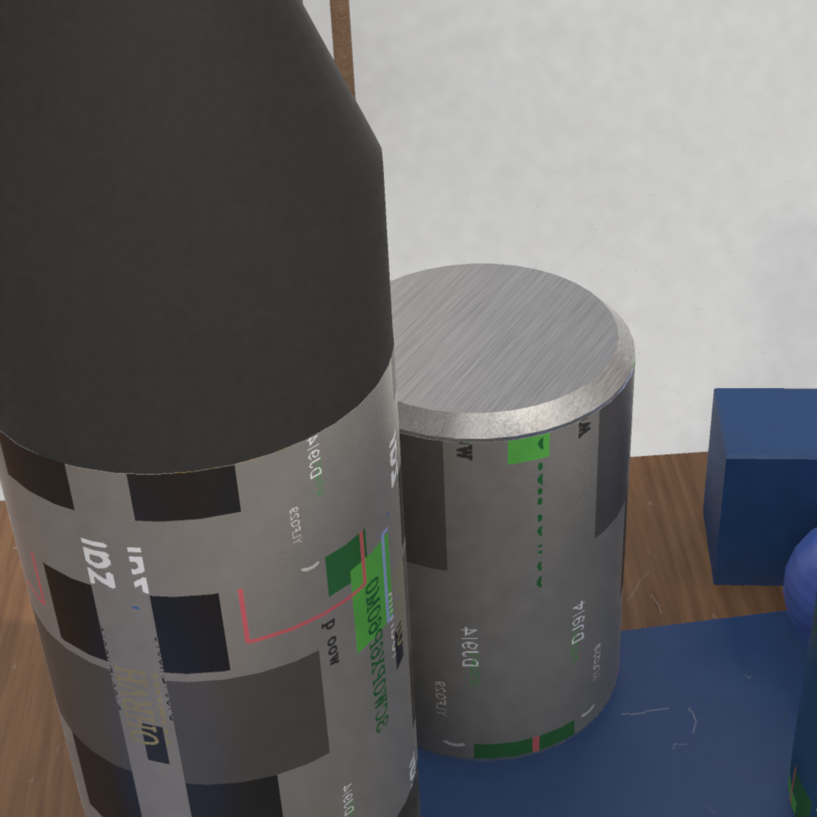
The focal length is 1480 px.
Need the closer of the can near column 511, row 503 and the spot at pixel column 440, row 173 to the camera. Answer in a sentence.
The can near column 511, row 503 is closest.
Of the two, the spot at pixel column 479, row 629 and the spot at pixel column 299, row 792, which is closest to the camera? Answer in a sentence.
The spot at pixel column 299, row 792 is in front.
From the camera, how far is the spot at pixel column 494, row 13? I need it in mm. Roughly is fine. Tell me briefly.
Estimated at 2630 mm.
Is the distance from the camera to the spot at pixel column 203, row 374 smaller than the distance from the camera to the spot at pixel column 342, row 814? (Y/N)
Y
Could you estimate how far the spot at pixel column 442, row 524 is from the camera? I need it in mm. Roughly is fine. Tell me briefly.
Around 336 mm.
